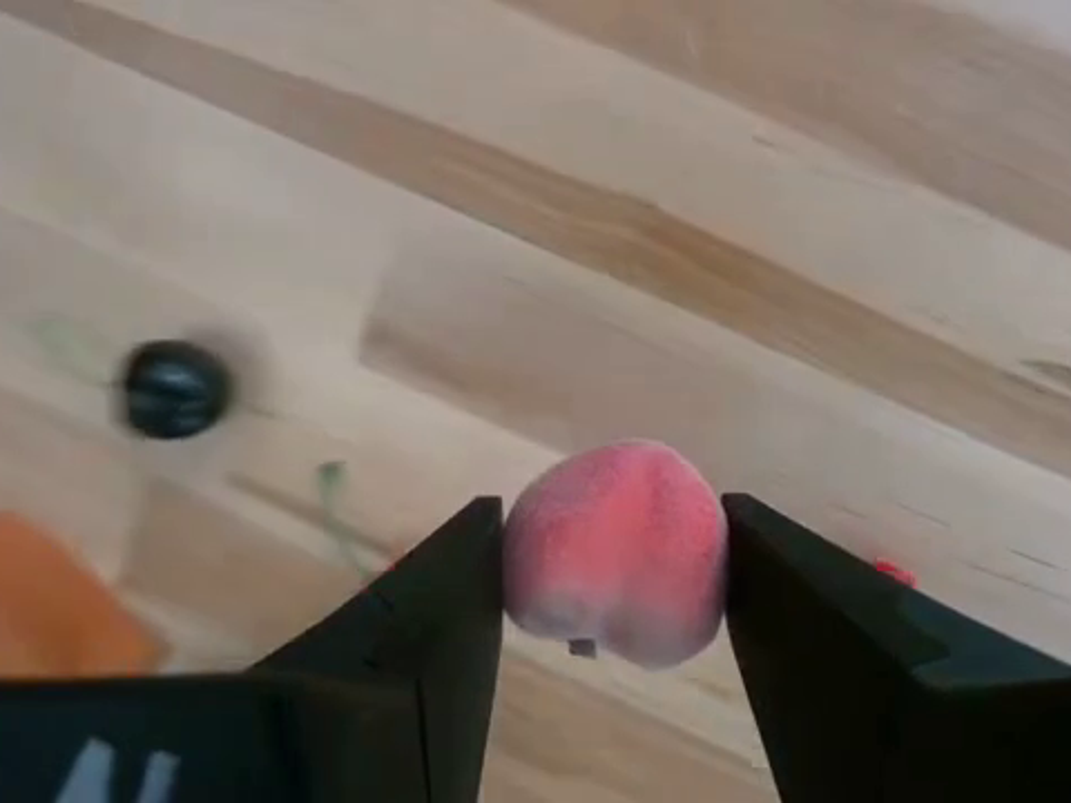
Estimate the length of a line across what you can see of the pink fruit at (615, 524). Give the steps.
Actual size ~ 2.8 cm
Opposite edges: (615, 444), (615, 652)
Size in the image = 652 - 444 = 208 px
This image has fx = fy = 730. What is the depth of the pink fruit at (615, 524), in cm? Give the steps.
Distance = focal length * actual size / size in the image = 730 * 2.8 / 208 = 9.8 cm
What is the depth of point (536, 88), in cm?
16.0
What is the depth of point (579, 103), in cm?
16.0
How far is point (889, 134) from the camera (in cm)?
15.5
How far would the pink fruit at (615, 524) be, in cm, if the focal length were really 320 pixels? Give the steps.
Distance = focal length * actual size / size in the image = 320 * 2.8 / 208 = 4.3 cm
